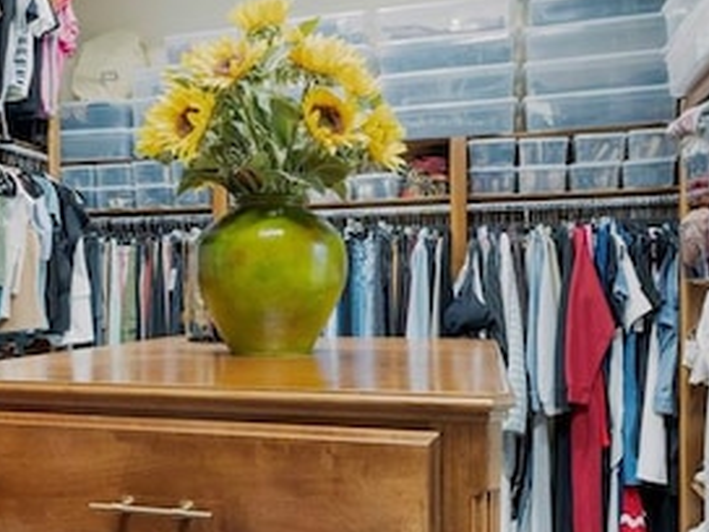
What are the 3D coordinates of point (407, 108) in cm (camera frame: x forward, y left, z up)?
(286, -19, 58)

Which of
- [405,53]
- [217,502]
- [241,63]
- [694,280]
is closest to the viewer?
[217,502]

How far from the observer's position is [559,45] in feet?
9.12

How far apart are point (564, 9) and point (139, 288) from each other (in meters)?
1.89

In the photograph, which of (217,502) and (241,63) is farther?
(241,63)

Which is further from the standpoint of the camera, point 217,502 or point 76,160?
point 76,160

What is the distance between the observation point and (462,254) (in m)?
2.74

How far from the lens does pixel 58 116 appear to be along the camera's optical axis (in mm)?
3157

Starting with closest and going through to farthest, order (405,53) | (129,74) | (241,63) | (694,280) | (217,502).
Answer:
(217,502), (241,63), (694,280), (405,53), (129,74)

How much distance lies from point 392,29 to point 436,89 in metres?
0.30

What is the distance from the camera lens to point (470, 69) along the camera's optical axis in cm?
284

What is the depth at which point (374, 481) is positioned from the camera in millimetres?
717

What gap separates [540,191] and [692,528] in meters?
1.17

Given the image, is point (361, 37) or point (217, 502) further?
point (361, 37)

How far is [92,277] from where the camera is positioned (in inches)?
117

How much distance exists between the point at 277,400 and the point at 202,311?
71cm

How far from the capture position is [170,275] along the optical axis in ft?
9.70

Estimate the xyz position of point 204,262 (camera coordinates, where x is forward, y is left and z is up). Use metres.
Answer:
(1.05, 0.21, 0.00)

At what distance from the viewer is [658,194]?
266 cm

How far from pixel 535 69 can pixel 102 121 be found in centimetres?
177

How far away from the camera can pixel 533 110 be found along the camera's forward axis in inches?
110

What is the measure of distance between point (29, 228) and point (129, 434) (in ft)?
6.34

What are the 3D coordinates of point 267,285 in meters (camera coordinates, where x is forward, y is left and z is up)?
(1.03, 0.12, -0.03)
